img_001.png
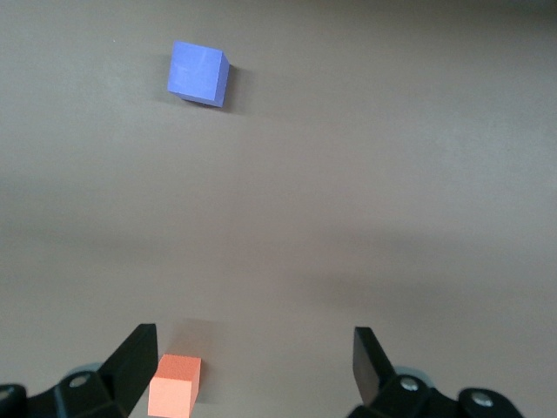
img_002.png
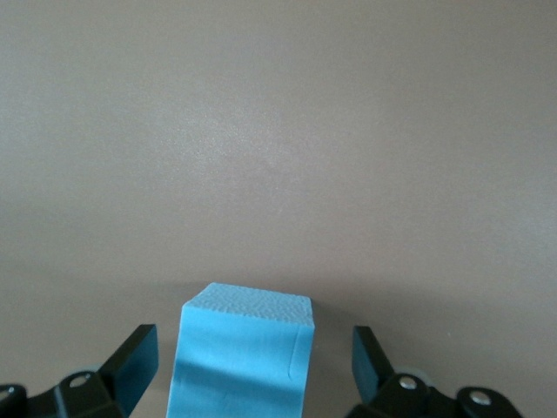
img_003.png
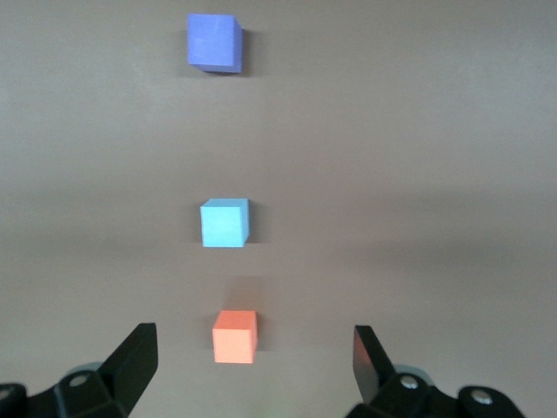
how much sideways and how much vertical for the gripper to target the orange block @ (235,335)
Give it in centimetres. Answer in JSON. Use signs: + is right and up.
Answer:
{"right_cm": -5.8, "up_cm": -18.2}
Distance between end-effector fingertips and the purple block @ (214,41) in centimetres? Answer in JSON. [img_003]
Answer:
{"estimate_cm": 38.7}
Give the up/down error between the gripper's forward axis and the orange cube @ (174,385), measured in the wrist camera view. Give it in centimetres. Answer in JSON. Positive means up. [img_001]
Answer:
{"up_cm": -22.6}
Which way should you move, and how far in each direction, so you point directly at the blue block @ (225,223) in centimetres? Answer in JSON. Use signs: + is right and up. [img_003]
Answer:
{"right_cm": -6.6, "up_cm": 0.4}
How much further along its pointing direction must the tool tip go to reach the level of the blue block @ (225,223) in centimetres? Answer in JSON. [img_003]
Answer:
{"estimate_cm": 32.2}
